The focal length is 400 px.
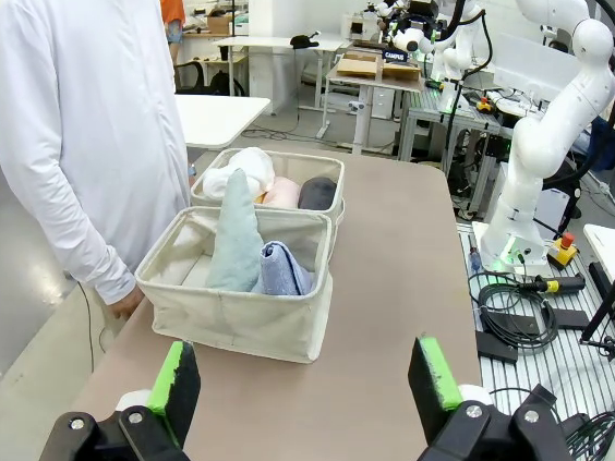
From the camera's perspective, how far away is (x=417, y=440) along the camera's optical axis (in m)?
0.478

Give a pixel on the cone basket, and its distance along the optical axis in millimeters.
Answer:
[239,315], 540 millimeters

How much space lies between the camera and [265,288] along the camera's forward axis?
52.2cm

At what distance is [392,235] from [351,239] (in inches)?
3.77

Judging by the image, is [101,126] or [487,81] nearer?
[101,126]

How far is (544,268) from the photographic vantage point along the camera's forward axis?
99.2 centimetres

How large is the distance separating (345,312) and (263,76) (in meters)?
3.769

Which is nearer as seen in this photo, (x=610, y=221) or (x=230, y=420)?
(x=230, y=420)

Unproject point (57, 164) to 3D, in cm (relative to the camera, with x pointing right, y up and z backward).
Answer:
(-44.0, 12.1, -59.5)

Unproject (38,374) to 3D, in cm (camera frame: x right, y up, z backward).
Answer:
(-118.8, -63.2, -138.3)

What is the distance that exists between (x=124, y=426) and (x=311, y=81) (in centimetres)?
553.1

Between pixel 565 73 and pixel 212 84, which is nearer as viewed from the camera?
pixel 565 73

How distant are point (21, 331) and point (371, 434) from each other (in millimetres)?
1882

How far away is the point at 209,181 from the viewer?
714 mm

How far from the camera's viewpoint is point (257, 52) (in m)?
3.825

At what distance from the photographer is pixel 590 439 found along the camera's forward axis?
1.797 feet

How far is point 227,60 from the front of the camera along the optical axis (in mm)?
3781

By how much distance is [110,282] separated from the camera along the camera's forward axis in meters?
0.716
